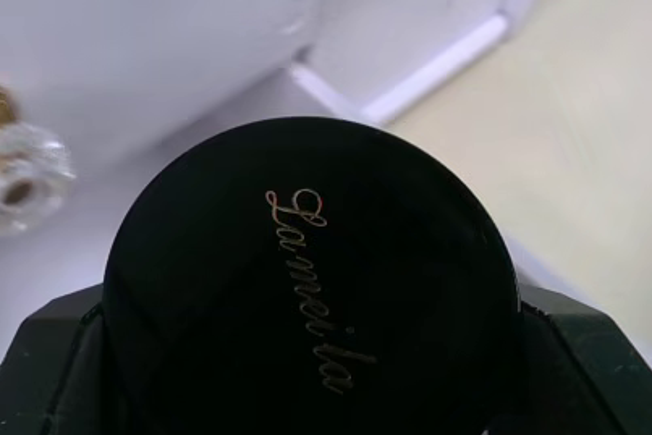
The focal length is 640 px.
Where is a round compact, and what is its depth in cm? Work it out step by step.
Position in the image: (313, 301)
Endpoints: (130, 404), (492, 223)
Span in pixels = √((492 − 130)² + (404 − 223)²) = 405 px
True span ≈ 5.0 cm
Depth = focal length × true span ÷ span in pixels = 640 × 5.0 ÷ 405 = 7.9 cm
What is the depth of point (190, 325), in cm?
7.5
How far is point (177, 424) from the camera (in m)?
0.071
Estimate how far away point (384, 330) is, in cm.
7.6
